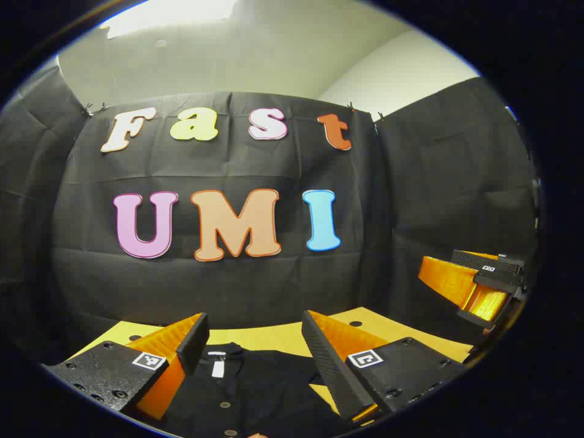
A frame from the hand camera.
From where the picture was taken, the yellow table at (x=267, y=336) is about 22.8 in away.
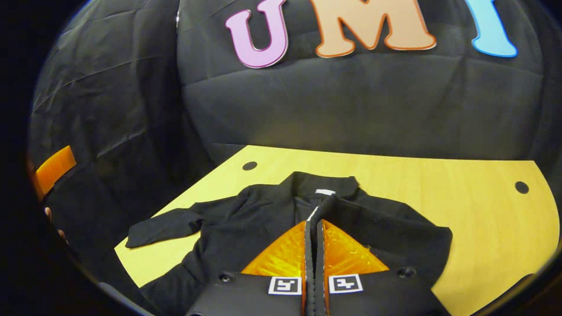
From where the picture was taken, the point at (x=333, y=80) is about 21.1 in away.
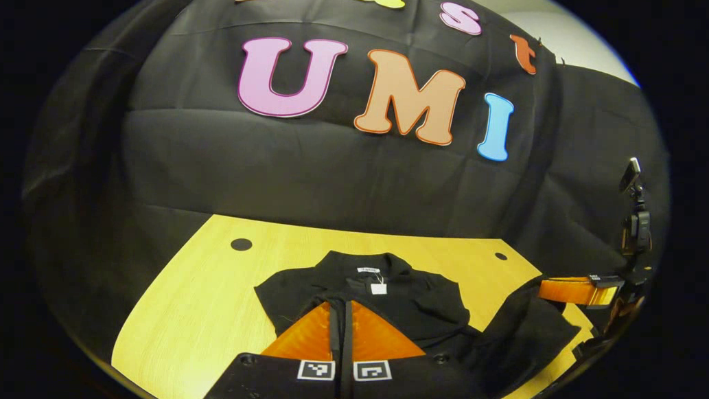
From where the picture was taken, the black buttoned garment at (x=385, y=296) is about 14.4 in away.
